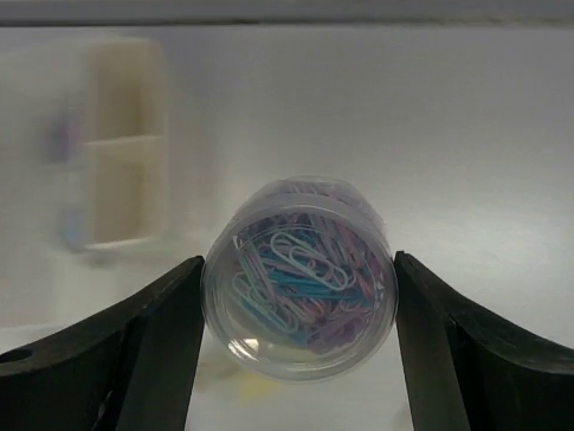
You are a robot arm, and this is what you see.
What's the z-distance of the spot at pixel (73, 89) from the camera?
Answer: 0.460 m
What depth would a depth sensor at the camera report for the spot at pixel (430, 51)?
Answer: 0.383 m
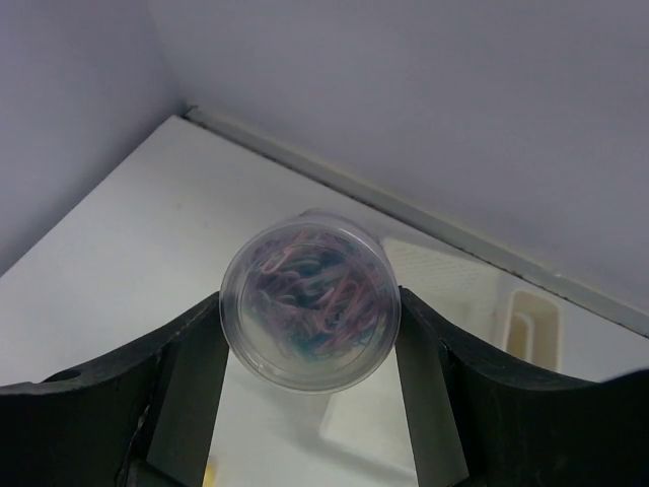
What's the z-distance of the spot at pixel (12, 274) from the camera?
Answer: 0.514 m
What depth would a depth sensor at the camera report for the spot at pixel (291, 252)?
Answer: 0.138 m
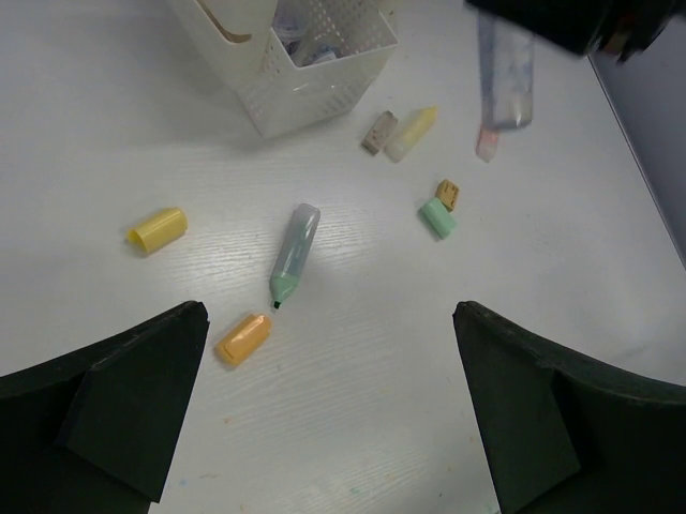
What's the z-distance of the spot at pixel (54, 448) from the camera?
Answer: 0.074 m
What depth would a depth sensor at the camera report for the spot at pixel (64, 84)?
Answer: 0.346 m
